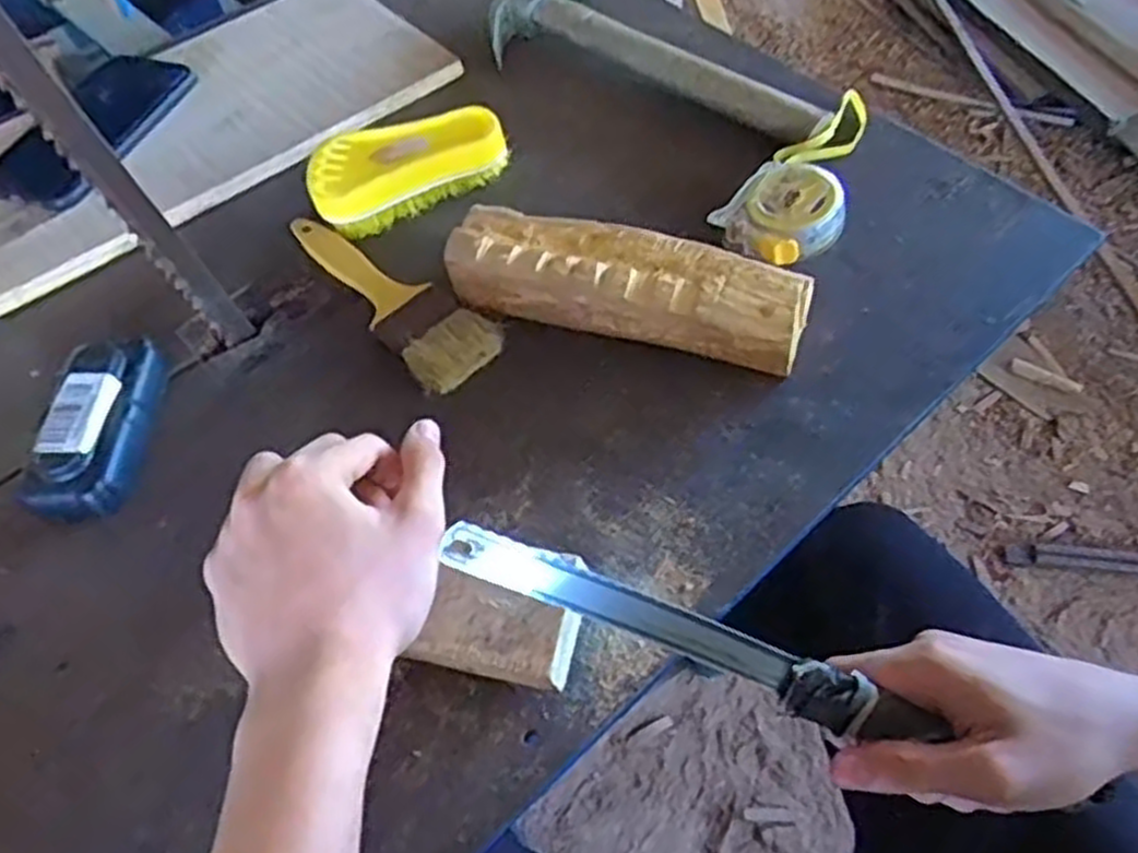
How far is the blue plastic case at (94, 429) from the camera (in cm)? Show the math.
Edges: (123, 340), (66, 521)
Real size parallel to the image plane ≈ 10.2 cm
Size in the image = √((123 − 66)² + (521 − 340)²) = 190 px
Focal length ≈ 860 px
Depth = focal length × real size / size in the image = 860 × 10.2 / 190 = 46.2 cm
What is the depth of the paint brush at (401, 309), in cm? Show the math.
Edges: (304, 219), (457, 389)
Real size parallel to the image plane ≈ 13.9 cm
Size in the image = √((457 − 304)² + (389 − 219)²) = 229 px
Depth = focal length × real size / size in the image = 860 × 13.9 / 229 = 52.2 cm
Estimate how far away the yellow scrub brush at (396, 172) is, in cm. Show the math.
Edges: (312, 206), (499, 120)
Real size parallel to the image plane ≈ 13.2 cm
Size in the image = √((499 − 312)² + (206 − 120)²) = 206 px
Depth = focal length × real size / size in the image = 860 × 13.2 / 206 = 55.1 cm
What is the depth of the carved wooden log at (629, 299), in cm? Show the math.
Edges: (447, 243), (806, 325)
Real size parallel to the image plane ≈ 21.2 cm
Size in the image = √((806 − 447)² + (325 − 243)²) = 368 px
Depth = focal length × real size / size in the image = 860 × 21.2 / 368 = 49.5 cm
